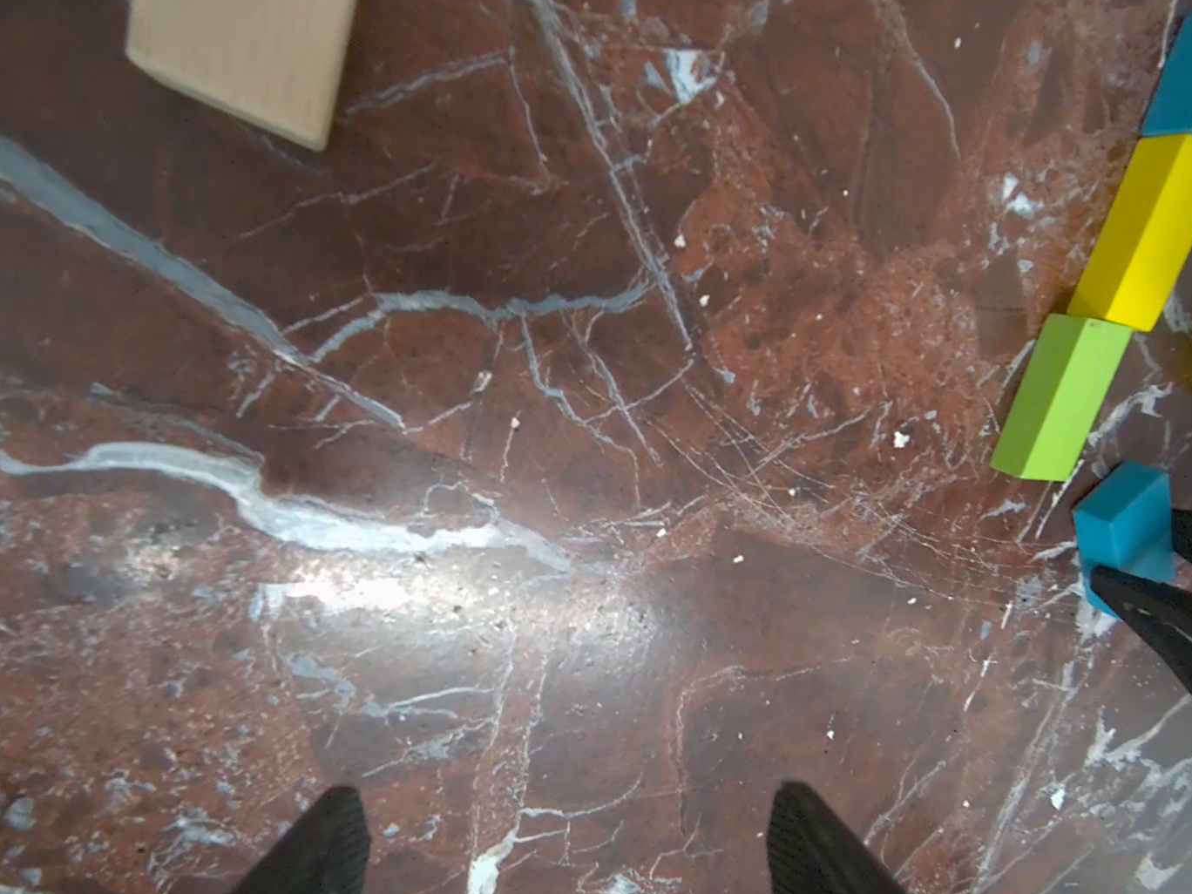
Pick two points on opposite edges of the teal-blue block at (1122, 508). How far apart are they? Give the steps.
True size ≈ 3.9 cm
Edge pixels: (1120, 466), (1125, 571)
Size in pixels = √((1125 − 1120)² + (571 − 466)²) = 105 px
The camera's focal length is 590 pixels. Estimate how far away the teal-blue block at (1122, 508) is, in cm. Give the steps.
Distance = focal length × true size / size in pixels = 590 × 3.9 / 105 = 21.9 cm
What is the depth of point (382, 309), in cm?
12.8
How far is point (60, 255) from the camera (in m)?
0.107
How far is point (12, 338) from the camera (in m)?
0.109
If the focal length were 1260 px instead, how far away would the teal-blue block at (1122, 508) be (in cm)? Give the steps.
Distance = focal length × true size / size in pixels = 1260 × 3.9 / 105 = 46.8 cm
